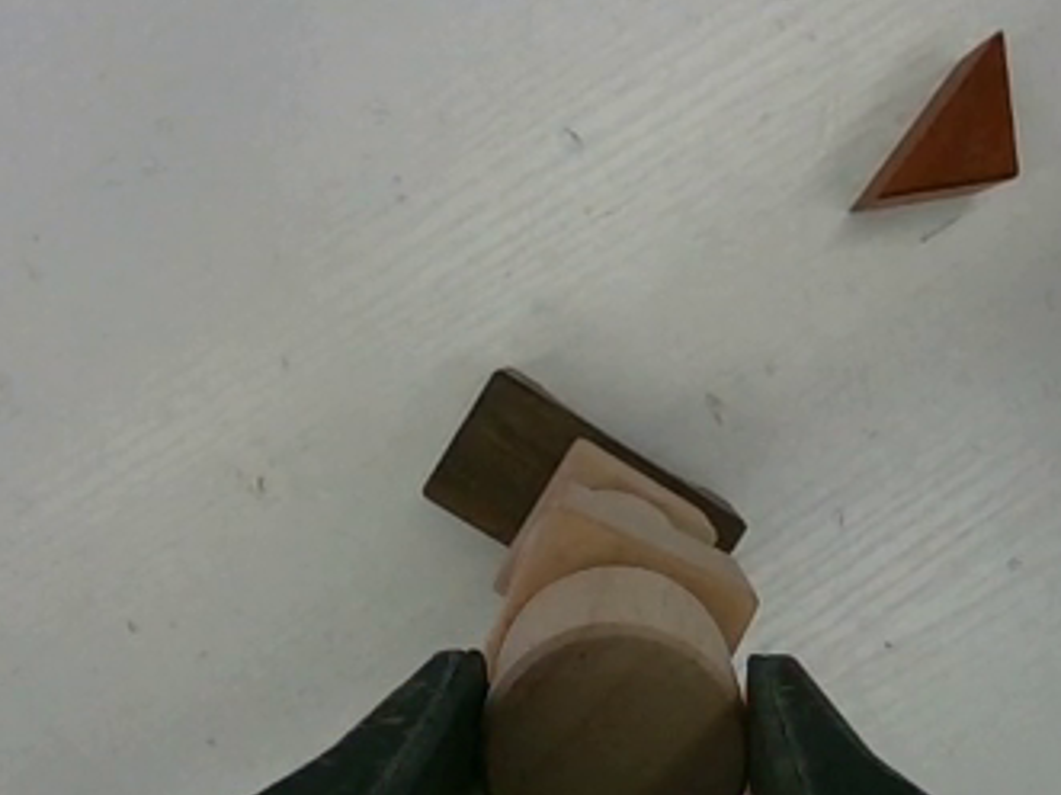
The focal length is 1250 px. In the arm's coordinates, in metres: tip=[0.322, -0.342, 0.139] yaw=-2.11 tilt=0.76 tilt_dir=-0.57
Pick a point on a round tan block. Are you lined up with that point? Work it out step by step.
Round tan block: at (613, 719)
Going straight down, the gripper lands at: (605, 742)
Error right in the picture ≈ 0.001 m
Error up in the picture ≈ 0.006 m
Picture right, in the arm's axes = (cos(yaw), sin(yaw)) = (cos(-2.11), sin(-2.11)) = (-0.513, -0.858)
Picture up, in the arm's axes = (-sin(yaw), cos(yaw)) = (0.858, -0.513)
Move = error right · picture right + error up · picture up = 0.001 · (-0.513, -0.858) + 0.006 · (0.858, -0.513) = (0.005, -0.004) m
Target = tip + move = (0.322, -0.342) + (0.005, -0.004) = (0.327, -0.346) m
Length of the move = √(0.005² + (-0.004)²) = 0.006 m
Lined up (within 0.02 m)? 0.006 < 0.02, so yes
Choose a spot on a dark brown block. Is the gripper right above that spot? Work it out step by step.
Dark brown block: at (956, 149)
Going straight down, the gripper lands at: (605, 742)
Error right in the picture ≈ 0.070 m
Error up in the picture ≈ 0.095 m
Picture right, in the arm's axes = (cos(yaw), sin(yaw)) = (cos(-2.11), sin(-2.11)) = (-0.513, -0.858)
Picture up, in the arm's axes = (-sin(yaw), cos(yaw)) = (0.858, -0.513)
Move = error right · picture right + error up · picture up = 0.070 · (-0.513, -0.858) + 0.095 · (0.858, -0.513) = (0.046, -0.109) m
Target = tip + move = (0.322, -0.342) + (0.046, -0.109) = (0.368, -0.451) m
Length of the move = √(0.046² + (-0.109)²) = 0.118 m
Lined up (within 0.02 m)? 0.118 ≥ 0.02, so no
